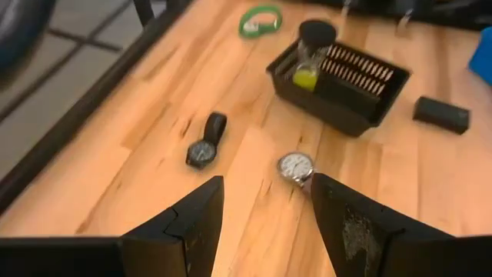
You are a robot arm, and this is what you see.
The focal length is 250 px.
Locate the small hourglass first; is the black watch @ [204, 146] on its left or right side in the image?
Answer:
Left.
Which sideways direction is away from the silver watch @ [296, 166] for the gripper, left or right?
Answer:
Left.
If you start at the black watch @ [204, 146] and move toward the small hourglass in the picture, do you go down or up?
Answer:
Up.
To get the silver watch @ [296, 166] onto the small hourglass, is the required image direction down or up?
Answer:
Up.
